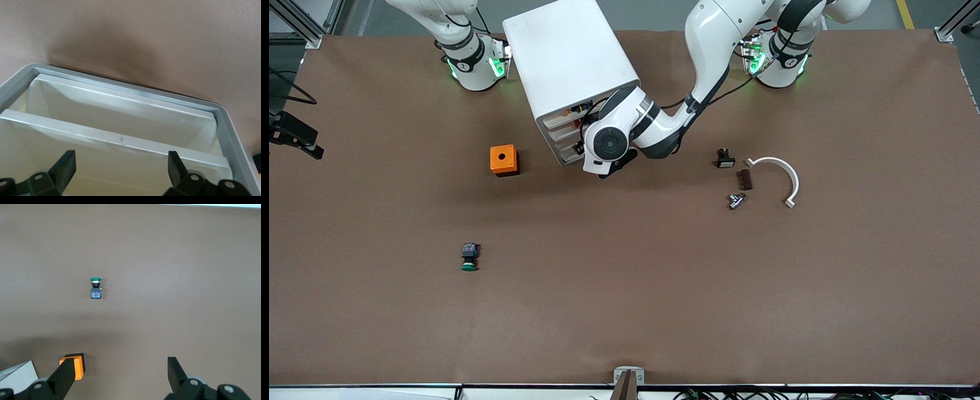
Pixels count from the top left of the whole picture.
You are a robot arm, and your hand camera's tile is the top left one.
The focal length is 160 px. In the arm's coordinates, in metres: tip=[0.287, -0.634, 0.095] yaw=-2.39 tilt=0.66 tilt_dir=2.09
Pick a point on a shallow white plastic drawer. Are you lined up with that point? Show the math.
Shallow white plastic drawer: at (122, 122)
Going straight down, the gripper lands at: (123, 151)
Offset right in the image ≈ -0.018 m
Offset up in the image ≈ -0.037 m (as if seen from straight overhead; perspective puts the point's pixel above the landing spot)
Image right, in the arm's axes = (cos(yaw), sin(yaw)) = (cos(-2.39), sin(-2.39)) = (-0.731, -0.683)
Image up, in the arm's axes = (-sin(yaw), cos(yaw)) = (0.683, -0.731)
Move = offset right × image right + offset up × image up = -0.018 × (-0.731, -0.683) + (-0.037) × (0.683, -0.731) = (-0.012, 0.039) m
Goal = tip + move = (0.287, -0.634) + (-0.012, 0.039) = (0.275, -0.595) m
Length of the move = √((-0.012)² + 0.039²) = 0.041 m
Lined up (within 0.02 m)? 0.041 ≥ 0.02, so no
